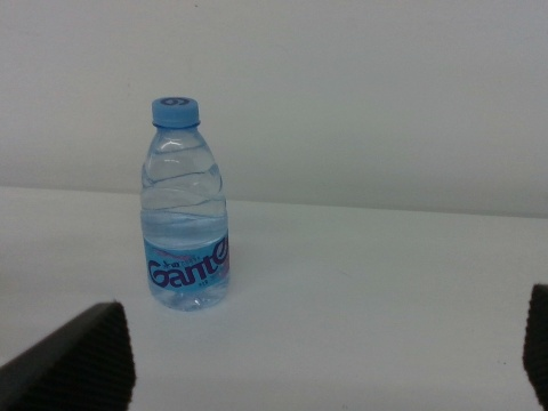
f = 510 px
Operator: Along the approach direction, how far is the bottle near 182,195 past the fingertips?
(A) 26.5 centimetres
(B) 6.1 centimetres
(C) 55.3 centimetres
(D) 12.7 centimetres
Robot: (A)
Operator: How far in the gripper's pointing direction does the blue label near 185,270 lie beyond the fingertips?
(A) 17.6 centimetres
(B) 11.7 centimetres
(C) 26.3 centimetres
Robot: (C)
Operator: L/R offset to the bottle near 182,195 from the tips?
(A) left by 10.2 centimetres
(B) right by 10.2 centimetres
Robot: (A)
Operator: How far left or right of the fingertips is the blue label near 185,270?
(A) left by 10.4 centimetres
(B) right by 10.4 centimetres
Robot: (A)
